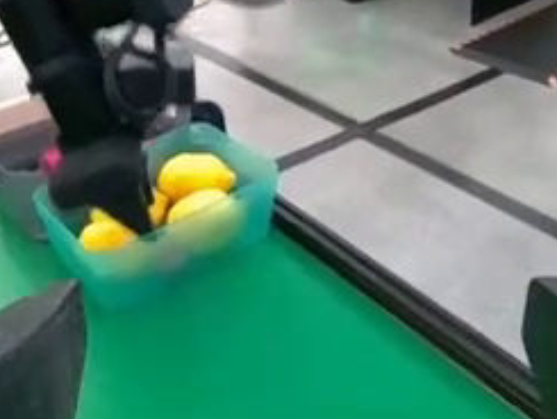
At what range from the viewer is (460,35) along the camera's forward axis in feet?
10.981

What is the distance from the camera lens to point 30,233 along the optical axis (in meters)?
0.691

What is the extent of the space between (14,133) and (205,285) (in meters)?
0.278

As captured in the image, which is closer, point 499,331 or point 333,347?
point 333,347

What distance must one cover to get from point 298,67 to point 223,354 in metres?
2.675

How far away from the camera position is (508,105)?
2.771 m

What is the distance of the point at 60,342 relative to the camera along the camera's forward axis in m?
0.094

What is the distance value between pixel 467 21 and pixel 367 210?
161.3cm

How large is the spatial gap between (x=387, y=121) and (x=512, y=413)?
224.9 cm

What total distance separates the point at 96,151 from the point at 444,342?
286mm

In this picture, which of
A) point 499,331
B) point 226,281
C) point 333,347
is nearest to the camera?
point 333,347

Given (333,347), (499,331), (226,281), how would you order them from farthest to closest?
(499,331)
(226,281)
(333,347)

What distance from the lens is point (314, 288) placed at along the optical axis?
2.026ft

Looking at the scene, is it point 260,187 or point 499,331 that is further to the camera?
point 499,331

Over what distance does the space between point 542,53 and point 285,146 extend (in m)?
1.269

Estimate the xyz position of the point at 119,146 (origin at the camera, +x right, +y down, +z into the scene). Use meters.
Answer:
(-0.112, -0.044, 0.508)

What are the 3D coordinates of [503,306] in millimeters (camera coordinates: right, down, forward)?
(553, 238, 1889)

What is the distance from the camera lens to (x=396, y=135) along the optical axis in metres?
2.617

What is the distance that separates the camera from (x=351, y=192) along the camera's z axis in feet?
7.672

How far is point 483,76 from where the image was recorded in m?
3.000

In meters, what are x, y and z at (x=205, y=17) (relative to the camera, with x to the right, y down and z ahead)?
(-0.371, -0.962, 3.672)

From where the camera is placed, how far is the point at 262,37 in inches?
134.57
